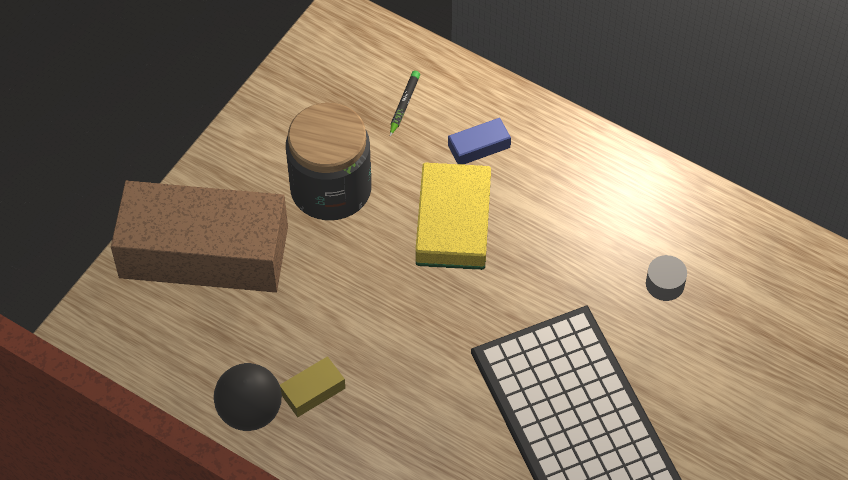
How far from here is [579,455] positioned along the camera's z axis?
1.901 metres

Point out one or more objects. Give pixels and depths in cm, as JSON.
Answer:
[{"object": "block", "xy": [312, 386], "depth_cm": 193.8}, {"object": "pen", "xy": [404, 101], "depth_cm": 213.5}]

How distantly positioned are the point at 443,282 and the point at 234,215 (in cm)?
22.7

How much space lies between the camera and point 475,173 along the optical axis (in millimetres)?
2060

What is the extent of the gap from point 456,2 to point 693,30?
38.4cm

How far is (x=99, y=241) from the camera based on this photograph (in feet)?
10.186

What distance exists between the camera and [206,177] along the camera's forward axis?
2094mm

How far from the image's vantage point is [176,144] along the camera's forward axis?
3.203 m

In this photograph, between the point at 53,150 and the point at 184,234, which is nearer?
the point at 184,234

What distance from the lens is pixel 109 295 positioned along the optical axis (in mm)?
2017

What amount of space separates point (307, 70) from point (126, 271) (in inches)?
12.73

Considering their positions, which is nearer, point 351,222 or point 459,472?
point 459,472

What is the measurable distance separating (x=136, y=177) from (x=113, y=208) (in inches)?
2.68

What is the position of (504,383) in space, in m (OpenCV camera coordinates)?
(0.080, 0.143, 1.943)

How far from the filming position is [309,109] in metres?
2.013

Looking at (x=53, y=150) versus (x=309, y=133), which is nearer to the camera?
(x=309, y=133)

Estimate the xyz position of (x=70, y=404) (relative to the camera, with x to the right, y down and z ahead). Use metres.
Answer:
(-0.252, 0.117, 1.392)

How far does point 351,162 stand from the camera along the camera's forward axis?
6.523ft
